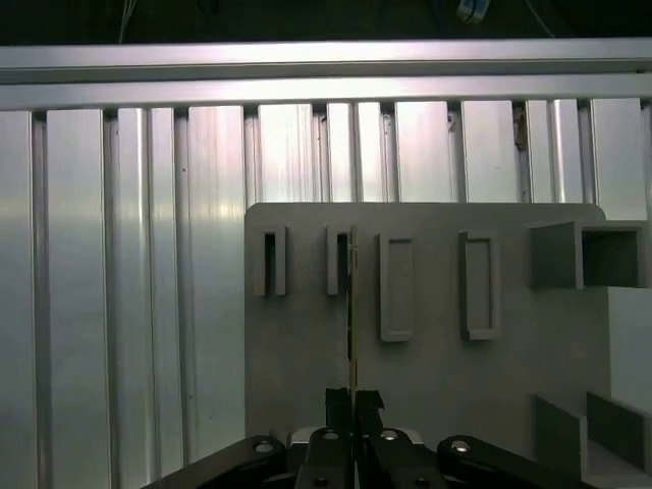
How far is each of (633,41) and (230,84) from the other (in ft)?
0.797

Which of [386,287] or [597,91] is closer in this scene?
[386,287]

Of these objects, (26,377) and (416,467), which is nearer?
(416,467)

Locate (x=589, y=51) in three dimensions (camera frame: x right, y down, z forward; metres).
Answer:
(0.159, -0.120, 0.240)

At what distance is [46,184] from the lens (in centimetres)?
23.0

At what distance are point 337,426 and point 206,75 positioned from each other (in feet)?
0.670

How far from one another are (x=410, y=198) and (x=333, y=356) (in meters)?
0.099

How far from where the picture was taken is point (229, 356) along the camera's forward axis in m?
0.226

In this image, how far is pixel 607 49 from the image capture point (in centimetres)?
24.1

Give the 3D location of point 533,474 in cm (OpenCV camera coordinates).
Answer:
(5.0, 5.3, 9.5)

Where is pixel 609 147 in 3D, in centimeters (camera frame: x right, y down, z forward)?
(17.2, -6.2, 24.0)

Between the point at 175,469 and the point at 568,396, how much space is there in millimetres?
224

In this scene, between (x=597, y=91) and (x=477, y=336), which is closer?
(x=477, y=336)

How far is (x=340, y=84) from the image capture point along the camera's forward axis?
9.25 inches

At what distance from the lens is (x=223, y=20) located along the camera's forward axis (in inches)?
42.22

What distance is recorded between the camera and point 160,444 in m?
0.224

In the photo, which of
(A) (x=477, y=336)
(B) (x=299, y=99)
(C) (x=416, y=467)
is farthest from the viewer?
(B) (x=299, y=99)

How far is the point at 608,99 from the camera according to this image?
24.1cm

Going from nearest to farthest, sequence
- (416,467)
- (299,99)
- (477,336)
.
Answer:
(416,467)
(477,336)
(299,99)

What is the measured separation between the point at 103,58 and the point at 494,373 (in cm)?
28.4

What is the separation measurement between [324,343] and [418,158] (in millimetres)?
119

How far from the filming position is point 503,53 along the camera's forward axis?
0.782 ft

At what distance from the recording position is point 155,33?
105.8 centimetres
